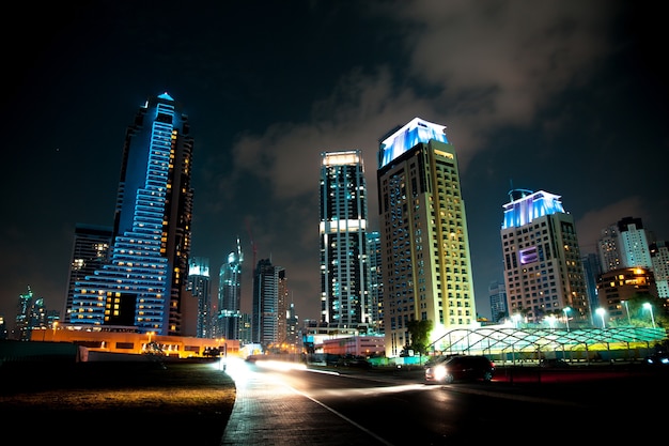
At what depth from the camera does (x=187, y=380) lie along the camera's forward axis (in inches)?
1438

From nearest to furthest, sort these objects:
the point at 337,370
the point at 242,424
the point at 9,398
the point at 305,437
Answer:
the point at 305,437 < the point at 242,424 < the point at 9,398 < the point at 337,370

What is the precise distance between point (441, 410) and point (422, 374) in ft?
96.8

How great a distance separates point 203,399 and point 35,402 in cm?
703

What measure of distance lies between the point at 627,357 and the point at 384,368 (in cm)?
3198

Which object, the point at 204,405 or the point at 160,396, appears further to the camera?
the point at 160,396

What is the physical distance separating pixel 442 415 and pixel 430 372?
1626cm

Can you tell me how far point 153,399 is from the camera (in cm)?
2092

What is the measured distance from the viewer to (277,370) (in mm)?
58750

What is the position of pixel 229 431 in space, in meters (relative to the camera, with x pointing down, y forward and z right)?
(5.90, 12.55, -2.98)

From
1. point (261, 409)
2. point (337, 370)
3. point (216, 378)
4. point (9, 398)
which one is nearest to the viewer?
point (261, 409)

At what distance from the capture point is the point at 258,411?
16922 millimetres

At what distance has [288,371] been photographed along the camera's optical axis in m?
55.1

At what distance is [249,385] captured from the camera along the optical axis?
30.7m

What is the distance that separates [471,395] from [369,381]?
14.7 meters

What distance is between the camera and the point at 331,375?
43188mm

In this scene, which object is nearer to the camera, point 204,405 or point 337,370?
point 204,405

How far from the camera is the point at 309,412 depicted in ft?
53.3

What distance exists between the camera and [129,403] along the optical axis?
754 inches

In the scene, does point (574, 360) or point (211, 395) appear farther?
point (574, 360)

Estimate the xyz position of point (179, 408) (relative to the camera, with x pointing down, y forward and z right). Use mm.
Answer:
(7340, 17594, -6173)

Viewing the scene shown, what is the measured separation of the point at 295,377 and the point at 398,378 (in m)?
9.61

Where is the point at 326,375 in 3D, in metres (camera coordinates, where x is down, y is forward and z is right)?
(14.95, 43.34, -0.78)
